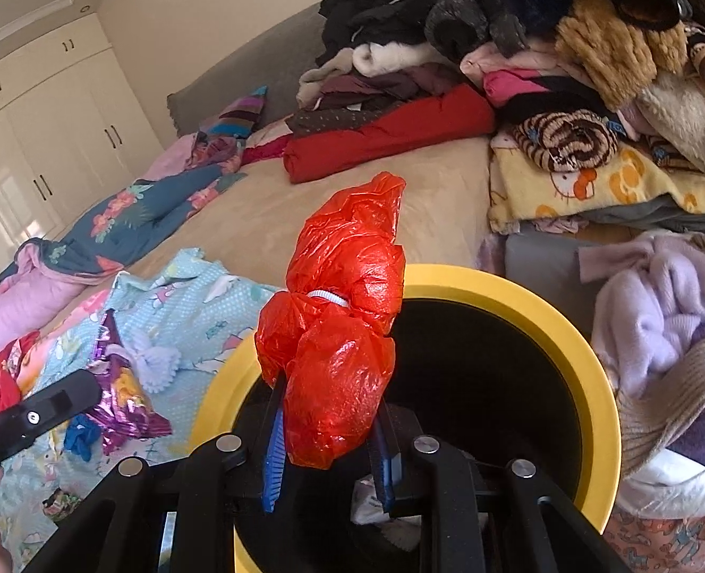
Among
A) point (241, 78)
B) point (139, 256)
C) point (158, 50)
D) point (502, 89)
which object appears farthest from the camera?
point (158, 50)

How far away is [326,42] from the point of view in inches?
31.79

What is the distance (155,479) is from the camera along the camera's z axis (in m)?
0.060

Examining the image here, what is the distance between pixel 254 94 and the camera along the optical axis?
4.588 ft

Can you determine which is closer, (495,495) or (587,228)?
(495,495)

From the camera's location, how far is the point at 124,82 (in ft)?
6.722

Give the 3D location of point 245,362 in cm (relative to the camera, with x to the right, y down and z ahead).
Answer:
(-7.9, 5.6, 22.8)

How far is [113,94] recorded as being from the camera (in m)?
2.006

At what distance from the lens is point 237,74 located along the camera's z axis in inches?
57.22

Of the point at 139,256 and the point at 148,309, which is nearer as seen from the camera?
the point at 148,309

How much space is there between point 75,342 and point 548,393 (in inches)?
27.73

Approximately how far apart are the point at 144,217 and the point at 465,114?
0.945m

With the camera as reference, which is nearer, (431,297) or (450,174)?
(431,297)

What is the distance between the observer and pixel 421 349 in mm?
270

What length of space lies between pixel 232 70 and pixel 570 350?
196.9 cm

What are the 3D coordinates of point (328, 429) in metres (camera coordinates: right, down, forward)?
(-0.006, 0.040, 0.084)

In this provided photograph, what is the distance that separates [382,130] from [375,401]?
0.689 metres

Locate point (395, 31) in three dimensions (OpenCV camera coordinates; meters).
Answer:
(0.118, -0.624, 0.614)

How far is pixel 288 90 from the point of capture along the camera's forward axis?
134.6cm

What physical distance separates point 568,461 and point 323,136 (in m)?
0.745

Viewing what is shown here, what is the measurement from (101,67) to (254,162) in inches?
97.35

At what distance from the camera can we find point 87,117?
1.862m

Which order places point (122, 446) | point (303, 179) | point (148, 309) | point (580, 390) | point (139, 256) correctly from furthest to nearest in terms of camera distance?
point (139, 256) > point (303, 179) > point (148, 309) > point (122, 446) > point (580, 390)
